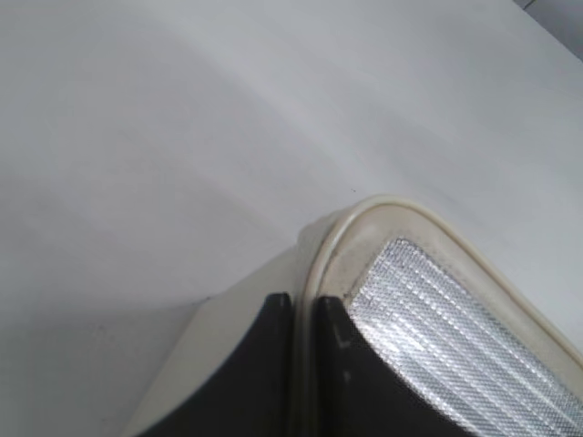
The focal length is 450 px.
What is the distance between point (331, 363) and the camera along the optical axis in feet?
0.274

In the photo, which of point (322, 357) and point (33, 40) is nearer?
point (322, 357)

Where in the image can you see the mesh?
(438,318)

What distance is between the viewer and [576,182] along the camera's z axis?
453 mm

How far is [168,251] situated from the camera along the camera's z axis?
0.821 feet

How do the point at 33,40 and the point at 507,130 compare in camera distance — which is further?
the point at 507,130

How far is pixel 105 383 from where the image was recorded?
21.4 centimetres

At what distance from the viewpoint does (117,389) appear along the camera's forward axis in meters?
0.216

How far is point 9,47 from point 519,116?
1.428 feet

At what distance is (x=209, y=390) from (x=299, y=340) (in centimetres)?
3.5

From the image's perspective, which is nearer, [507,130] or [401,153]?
[401,153]

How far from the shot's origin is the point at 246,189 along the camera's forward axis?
28.6 centimetres

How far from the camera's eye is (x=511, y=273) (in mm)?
363

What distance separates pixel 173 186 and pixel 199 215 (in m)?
0.023

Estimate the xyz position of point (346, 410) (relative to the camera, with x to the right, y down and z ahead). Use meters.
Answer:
(0.008, 0.031, 0.068)

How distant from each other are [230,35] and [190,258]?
0.170 meters

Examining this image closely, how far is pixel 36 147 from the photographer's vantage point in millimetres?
241

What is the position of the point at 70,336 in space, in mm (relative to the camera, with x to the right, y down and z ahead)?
(-105, 63, 215)
